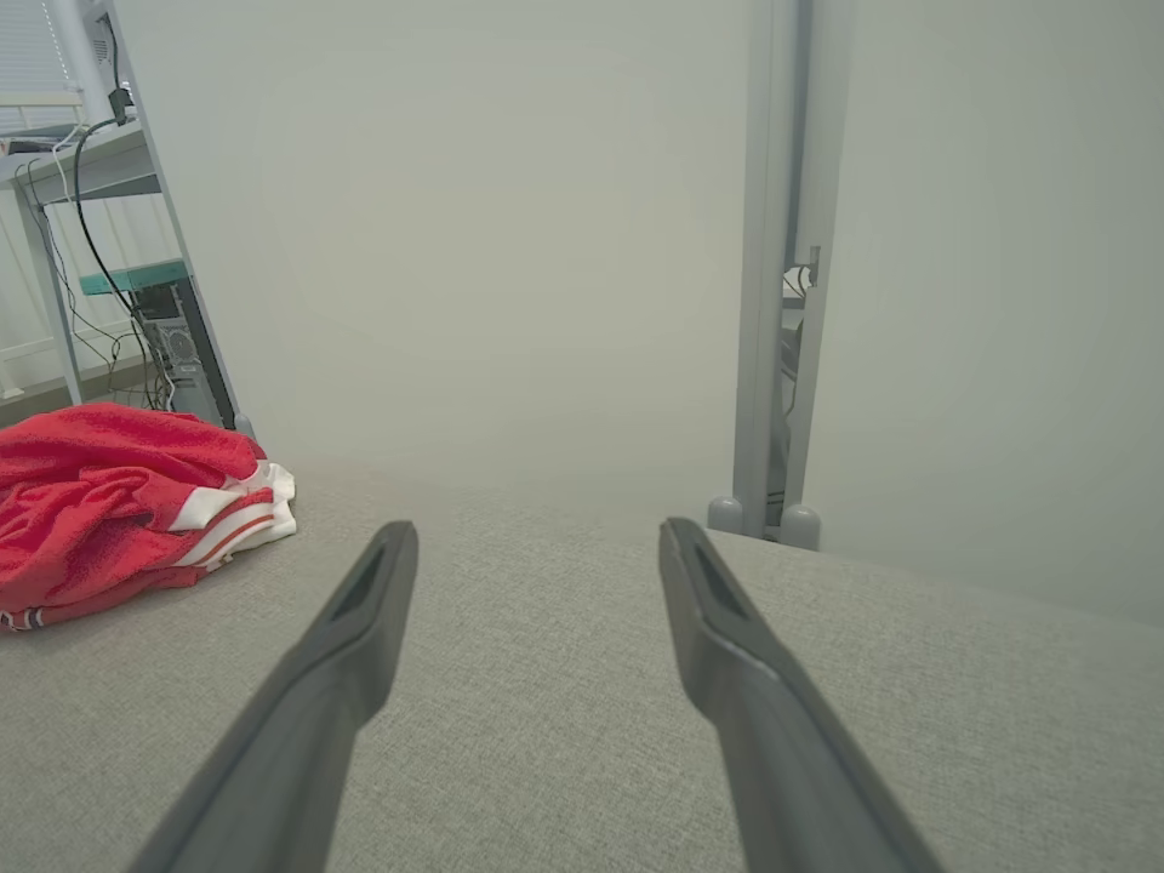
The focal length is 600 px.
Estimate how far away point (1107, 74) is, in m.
0.377
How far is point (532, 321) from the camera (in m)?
0.702
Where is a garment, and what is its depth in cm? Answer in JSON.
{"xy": [100, 501], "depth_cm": 33.8}
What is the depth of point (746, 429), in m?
0.617
